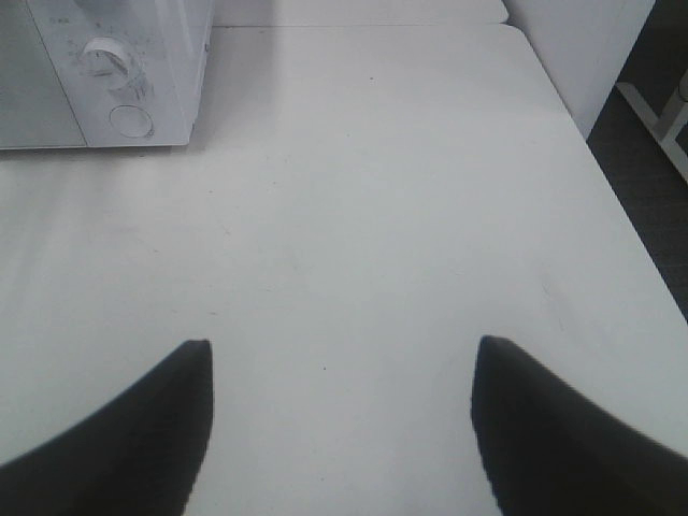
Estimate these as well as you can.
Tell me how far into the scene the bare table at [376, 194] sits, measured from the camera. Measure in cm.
Around 49.9 cm.
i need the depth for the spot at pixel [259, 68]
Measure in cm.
The spot at pixel [259, 68] sits about 62.4 cm away.
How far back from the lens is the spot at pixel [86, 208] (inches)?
I'd estimate 18.8 in.
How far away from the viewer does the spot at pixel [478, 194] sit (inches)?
Somewhere near 19.9 in.
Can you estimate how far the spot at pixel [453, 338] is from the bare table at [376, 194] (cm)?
About 15.9 cm.
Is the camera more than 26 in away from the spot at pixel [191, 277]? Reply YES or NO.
NO
